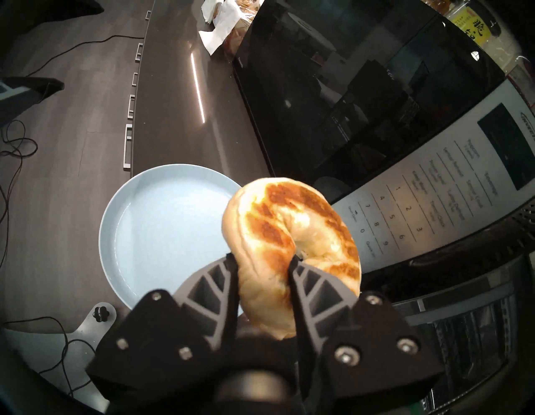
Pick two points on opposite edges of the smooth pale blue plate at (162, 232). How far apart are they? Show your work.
Physical size ≈ 17.5 cm
Edges: (103, 271), (230, 178)
Size in the image = √((230 − 103)² + (271 − 178)²) = 157 px
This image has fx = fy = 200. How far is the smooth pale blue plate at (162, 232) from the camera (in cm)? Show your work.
Distance from the camera = focal length × physical size ÷ size in the image = 200 × 17.5 ÷ 157 = 22.3 cm
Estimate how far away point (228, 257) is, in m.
0.098
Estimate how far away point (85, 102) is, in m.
1.131
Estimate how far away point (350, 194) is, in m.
0.221
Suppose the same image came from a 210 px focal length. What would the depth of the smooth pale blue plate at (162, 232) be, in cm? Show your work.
Distance from the camera = focal length × physical size ÷ size in the image = 210 × 17.5 ÷ 157 = 23.4 cm
